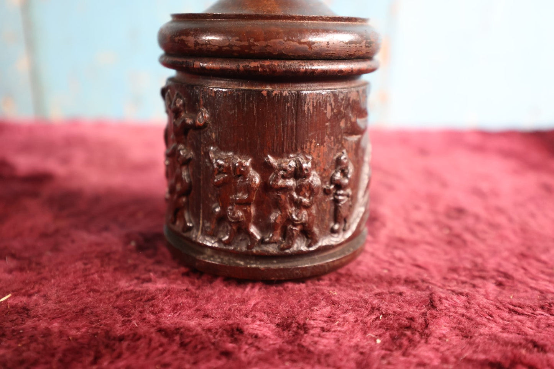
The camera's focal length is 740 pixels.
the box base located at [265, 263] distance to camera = 34 centimeters
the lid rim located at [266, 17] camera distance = 31 centimeters
